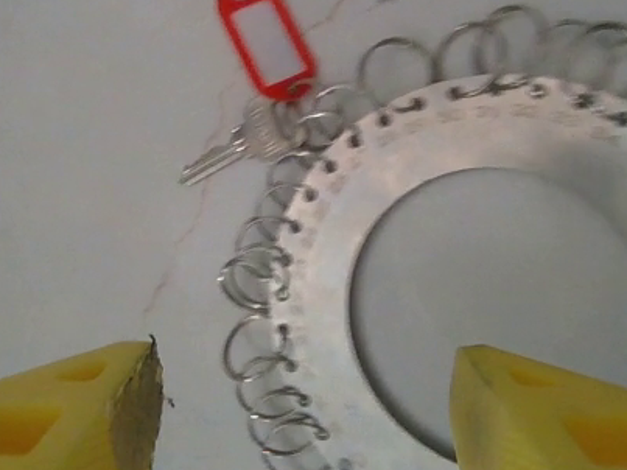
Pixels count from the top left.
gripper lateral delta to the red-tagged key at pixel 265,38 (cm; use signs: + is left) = +1.4
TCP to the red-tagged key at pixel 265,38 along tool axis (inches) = 5.5
